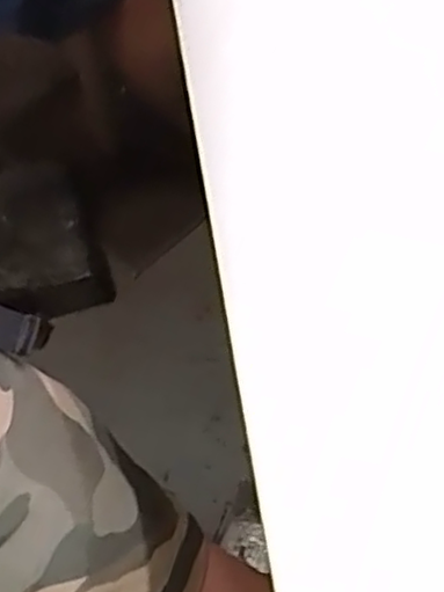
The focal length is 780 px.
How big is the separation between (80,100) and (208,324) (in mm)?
466

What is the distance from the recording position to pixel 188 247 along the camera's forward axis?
4.146ft

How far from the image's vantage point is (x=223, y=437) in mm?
1137

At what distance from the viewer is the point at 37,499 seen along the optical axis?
16.08 inches

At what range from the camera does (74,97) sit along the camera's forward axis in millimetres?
1410

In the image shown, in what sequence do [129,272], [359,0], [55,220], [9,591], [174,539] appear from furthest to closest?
[129,272], [55,220], [359,0], [174,539], [9,591]

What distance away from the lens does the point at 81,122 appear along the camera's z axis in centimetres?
143.4

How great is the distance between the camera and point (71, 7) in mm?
932

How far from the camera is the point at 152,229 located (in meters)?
1.37

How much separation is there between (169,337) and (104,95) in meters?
0.42

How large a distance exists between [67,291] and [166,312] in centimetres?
16.9

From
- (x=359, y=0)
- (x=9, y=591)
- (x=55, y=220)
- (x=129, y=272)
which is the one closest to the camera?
(x=9, y=591)

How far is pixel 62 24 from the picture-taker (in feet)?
3.08

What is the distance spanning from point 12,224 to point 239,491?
52.9 cm

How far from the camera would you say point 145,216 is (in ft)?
4.50

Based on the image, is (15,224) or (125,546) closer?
(125,546)

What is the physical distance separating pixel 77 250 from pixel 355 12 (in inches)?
26.99

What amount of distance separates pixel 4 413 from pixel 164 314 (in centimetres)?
85.7

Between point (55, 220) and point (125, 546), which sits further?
point (55, 220)

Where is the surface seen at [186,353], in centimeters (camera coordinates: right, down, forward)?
(-5.9, 9.7, 128.2)

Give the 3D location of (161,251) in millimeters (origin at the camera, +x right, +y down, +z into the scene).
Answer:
(-102, -72, 1347)

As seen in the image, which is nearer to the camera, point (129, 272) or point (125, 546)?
point (125, 546)

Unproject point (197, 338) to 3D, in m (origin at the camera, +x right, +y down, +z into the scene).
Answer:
(-0.039, 0.071, 1.266)
